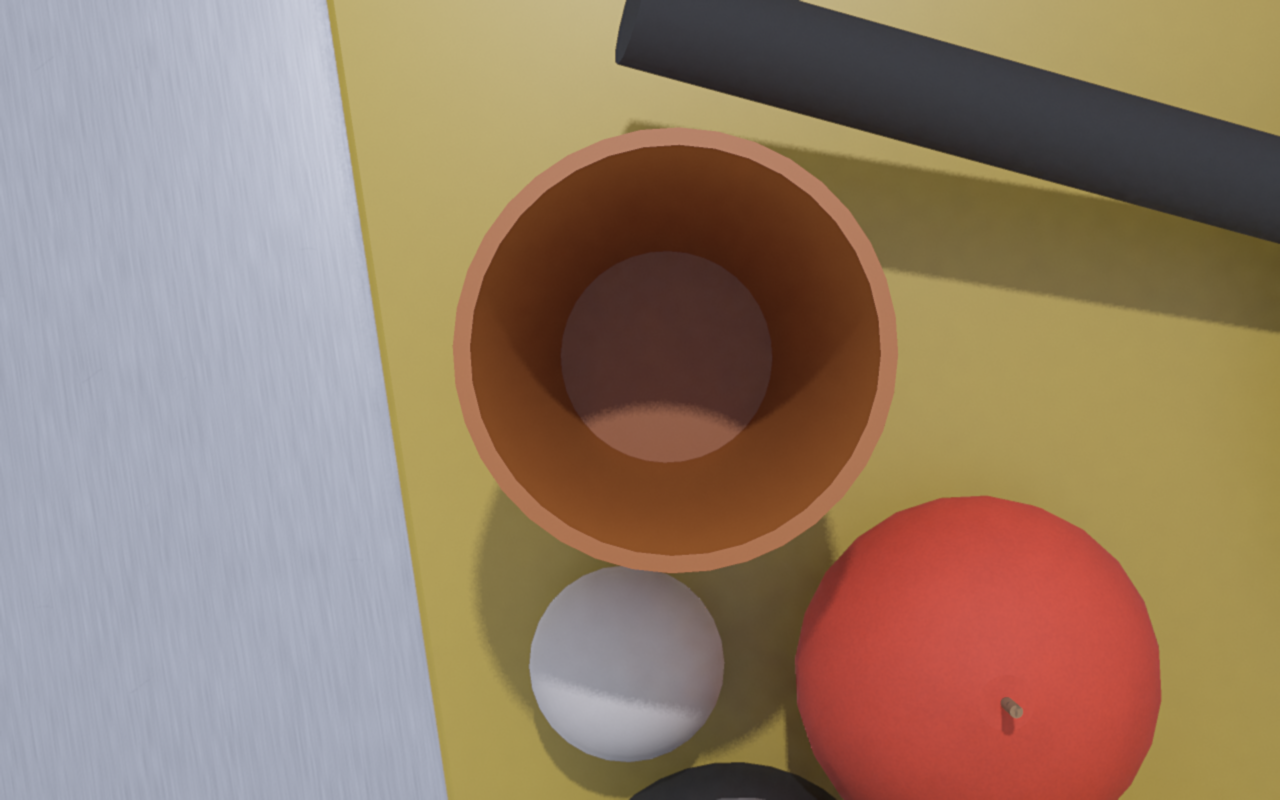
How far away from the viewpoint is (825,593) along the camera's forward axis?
0.420 meters

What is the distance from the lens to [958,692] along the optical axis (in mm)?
392

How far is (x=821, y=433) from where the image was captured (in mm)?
380

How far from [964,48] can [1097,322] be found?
88 millimetres

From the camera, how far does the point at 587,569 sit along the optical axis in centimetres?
46.2

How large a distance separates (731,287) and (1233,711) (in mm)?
152

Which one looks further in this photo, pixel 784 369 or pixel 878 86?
pixel 784 369

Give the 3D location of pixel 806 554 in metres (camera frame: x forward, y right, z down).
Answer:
(0.462, 0.038, 0.036)

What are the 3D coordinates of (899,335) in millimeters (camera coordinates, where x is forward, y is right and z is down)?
(462, 60, -15)

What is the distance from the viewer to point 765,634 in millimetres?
462

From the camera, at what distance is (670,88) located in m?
0.461

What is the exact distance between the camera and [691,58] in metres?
0.390

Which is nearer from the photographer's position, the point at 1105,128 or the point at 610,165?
the point at 610,165

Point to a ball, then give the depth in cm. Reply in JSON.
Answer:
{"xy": [626, 664], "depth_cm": 42.0}

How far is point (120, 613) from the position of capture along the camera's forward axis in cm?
109.3

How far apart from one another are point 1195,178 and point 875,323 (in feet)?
0.322

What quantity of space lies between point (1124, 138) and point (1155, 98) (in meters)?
0.062

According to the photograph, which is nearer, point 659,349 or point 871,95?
point 871,95
